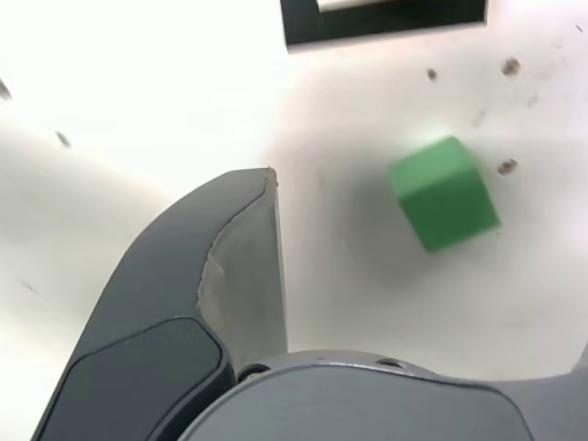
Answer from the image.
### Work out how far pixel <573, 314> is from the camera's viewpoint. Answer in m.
Looks like 0.31 meters.

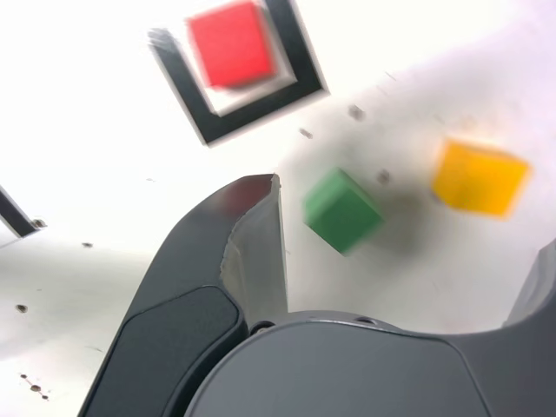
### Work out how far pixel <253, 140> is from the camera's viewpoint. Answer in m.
Looks like 0.25 meters.

